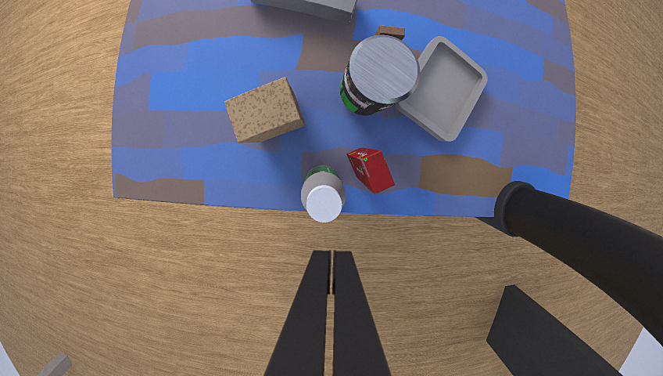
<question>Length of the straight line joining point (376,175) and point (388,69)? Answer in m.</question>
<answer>0.10</answer>
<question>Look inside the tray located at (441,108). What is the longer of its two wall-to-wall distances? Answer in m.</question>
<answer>0.11</answer>
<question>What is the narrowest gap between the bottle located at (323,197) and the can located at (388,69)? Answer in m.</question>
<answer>0.08</answer>
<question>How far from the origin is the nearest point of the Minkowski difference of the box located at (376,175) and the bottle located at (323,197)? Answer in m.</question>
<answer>0.02</answer>
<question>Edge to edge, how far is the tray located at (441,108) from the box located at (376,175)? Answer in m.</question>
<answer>0.07</answer>
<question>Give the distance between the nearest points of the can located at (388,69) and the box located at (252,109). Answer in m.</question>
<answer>0.05</answer>
